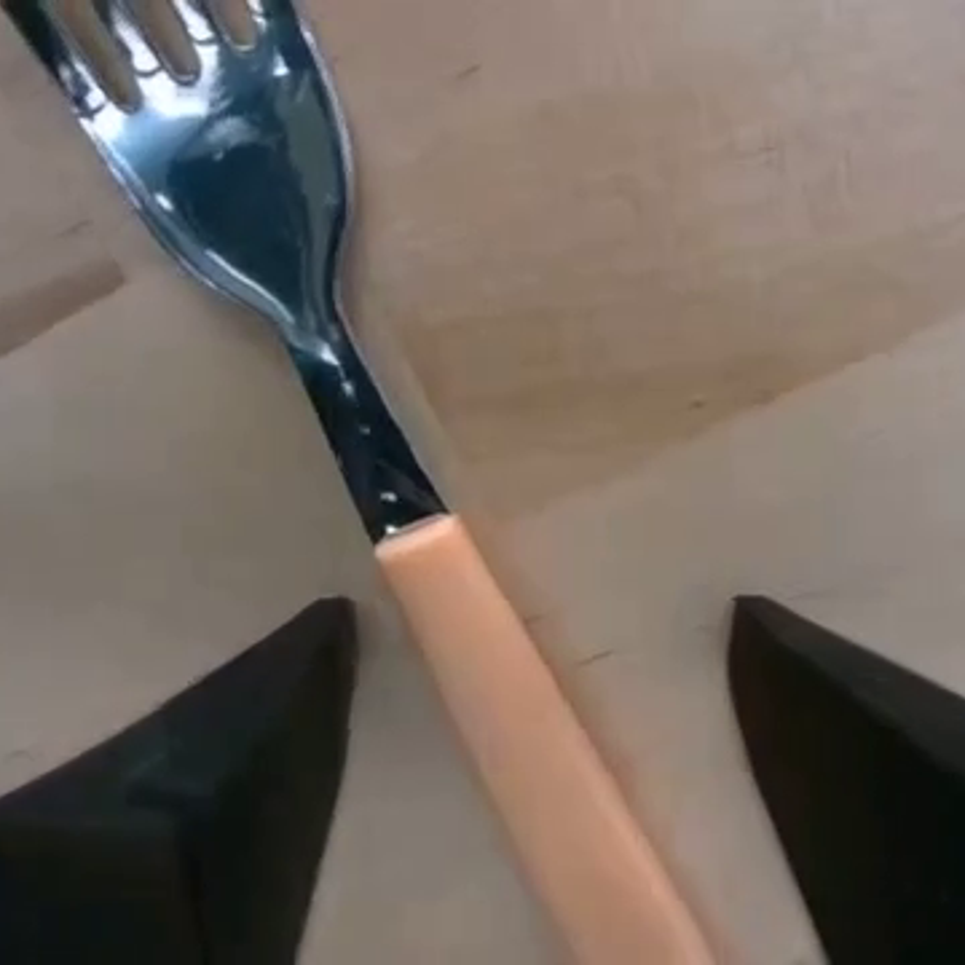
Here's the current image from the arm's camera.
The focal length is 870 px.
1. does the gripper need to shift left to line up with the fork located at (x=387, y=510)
yes
